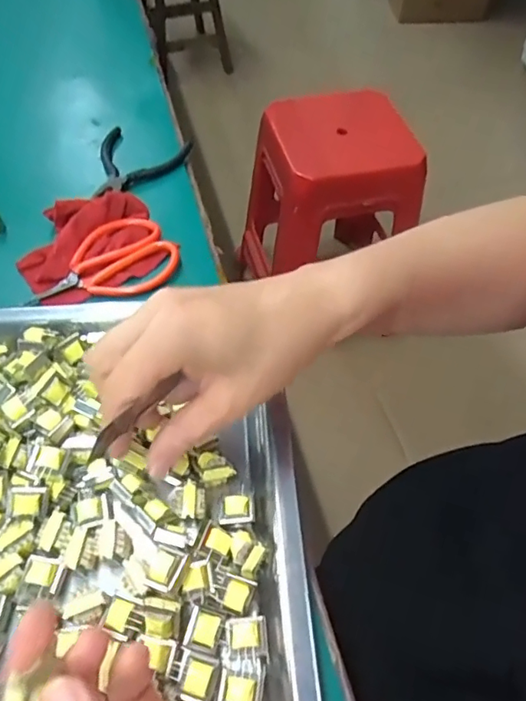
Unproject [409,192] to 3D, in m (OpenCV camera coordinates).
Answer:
(0.267, -0.288, 0.974)

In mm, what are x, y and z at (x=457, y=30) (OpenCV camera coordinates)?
(778, -1282, 2142)

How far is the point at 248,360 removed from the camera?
0.802 ft

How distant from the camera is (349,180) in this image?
3.065ft

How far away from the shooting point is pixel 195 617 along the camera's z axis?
0.259 m

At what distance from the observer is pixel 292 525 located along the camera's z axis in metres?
0.281

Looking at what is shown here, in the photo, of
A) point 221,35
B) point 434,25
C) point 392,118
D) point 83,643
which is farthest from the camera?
point 434,25

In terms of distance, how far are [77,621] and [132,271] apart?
24.5 cm

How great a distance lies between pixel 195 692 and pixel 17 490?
0.437ft

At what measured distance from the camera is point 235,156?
188.2cm

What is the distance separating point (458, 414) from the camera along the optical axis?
4.619 ft

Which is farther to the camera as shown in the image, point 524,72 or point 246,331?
point 524,72

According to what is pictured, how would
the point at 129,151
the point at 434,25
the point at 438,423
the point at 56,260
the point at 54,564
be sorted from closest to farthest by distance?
1. the point at 54,564
2. the point at 56,260
3. the point at 129,151
4. the point at 438,423
5. the point at 434,25

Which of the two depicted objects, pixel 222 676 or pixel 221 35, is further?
pixel 221 35

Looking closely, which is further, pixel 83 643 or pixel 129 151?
pixel 129 151

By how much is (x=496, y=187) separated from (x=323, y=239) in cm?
62.2

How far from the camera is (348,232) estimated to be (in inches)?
56.81

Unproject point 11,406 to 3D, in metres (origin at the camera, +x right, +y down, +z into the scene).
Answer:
(-0.144, 0.032, 0.307)

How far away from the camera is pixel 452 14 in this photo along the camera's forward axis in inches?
83.68

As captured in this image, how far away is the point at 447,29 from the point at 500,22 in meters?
0.207

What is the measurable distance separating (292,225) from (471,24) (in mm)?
1726

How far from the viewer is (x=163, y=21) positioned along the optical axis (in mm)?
1797

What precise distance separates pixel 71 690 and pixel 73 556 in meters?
0.100
